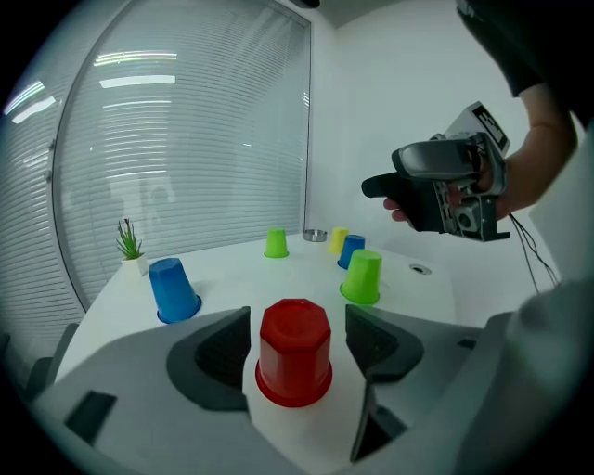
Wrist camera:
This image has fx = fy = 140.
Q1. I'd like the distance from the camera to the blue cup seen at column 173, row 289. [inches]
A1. 5.6 inches

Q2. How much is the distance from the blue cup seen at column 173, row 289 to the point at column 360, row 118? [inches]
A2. 31.8 inches

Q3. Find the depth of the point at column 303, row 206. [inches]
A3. 29.6 inches

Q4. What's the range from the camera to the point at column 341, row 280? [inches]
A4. 11.2 inches

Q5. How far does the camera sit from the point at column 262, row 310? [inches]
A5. 7.7 inches

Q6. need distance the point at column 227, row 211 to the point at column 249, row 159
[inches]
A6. 9.2 inches

